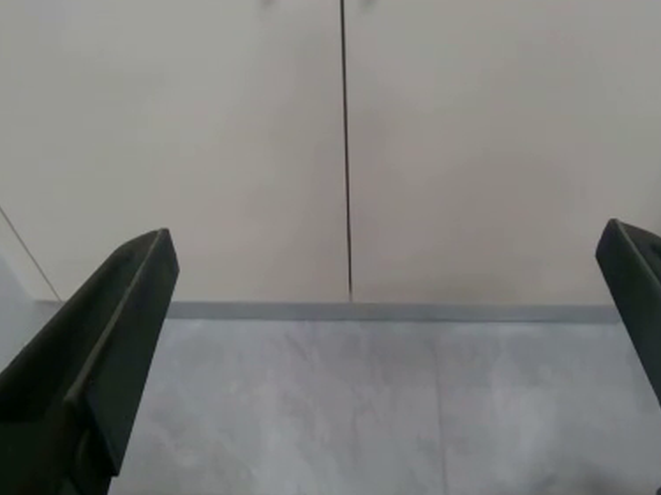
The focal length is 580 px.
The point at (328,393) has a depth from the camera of 0.758 metres.
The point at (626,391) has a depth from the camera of 0.749 metres.
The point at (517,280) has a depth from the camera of 0.705 metres.
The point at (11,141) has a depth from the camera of 0.563 metres.
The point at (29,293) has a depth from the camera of 0.734 metres.
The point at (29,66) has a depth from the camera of 0.502 metres.
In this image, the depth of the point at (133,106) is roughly 0.530 metres.
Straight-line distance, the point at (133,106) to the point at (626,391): 0.696 metres.
